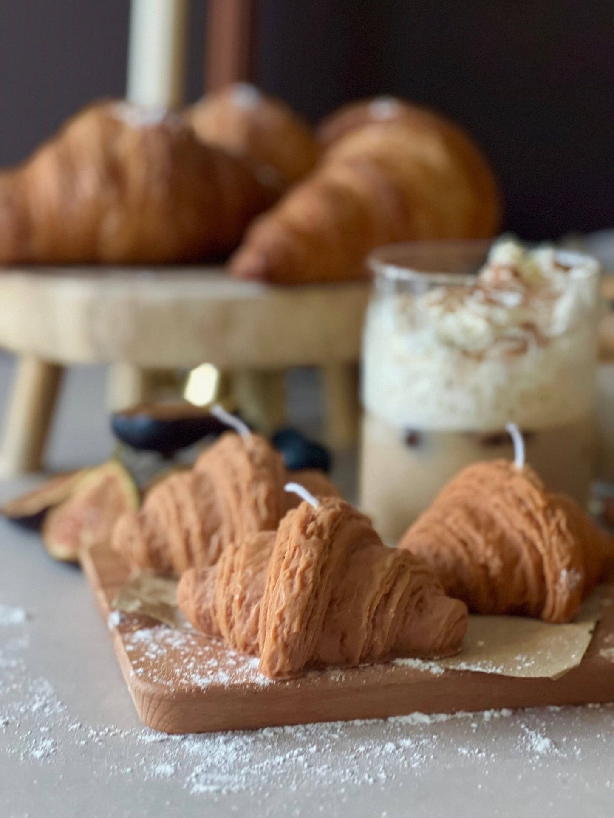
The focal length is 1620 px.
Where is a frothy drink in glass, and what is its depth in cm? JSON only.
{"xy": [474, 369], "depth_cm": 55.8}
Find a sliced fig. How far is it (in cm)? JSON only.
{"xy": [165, 426], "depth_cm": 58.4}
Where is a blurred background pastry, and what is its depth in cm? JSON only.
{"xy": [257, 130], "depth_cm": 76.8}
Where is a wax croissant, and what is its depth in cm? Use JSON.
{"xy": [323, 595], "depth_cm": 46.2}
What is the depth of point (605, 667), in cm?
48.0
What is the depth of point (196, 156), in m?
0.683
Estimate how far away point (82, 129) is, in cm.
68.3
